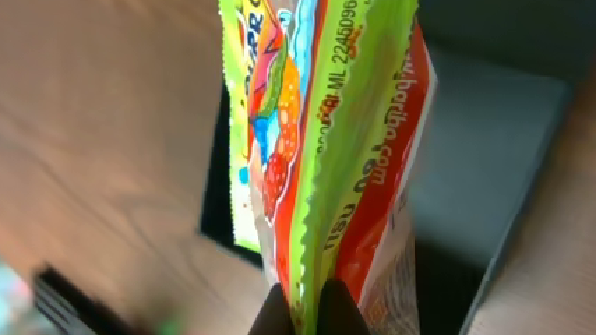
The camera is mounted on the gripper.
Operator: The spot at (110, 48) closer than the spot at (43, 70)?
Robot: yes
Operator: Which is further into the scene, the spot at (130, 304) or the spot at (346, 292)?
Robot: spot at (130, 304)
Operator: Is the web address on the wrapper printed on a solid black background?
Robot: No, it is printed on a bright green part of the wrapper.
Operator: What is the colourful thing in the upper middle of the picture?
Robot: A crumpled candy packet
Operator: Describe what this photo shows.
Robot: A crumpled, brightly coloured packet is held up close to the camera, with the tips of a dark gripper at the bottom edge. Behind it, out of focus, is a dark rectangular object on a brown surface. Other blurry items can be seen in the lower left corner.
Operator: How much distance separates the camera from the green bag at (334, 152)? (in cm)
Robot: 8.9
